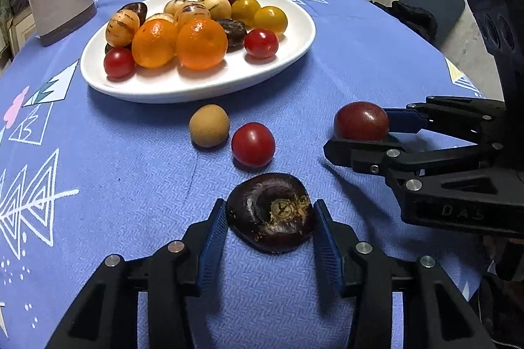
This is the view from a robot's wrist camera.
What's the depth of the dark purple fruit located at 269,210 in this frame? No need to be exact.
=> 109 millimetres.
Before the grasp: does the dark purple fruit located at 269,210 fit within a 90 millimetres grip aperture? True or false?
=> True.
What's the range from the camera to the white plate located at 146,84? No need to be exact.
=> 172 millimetres.
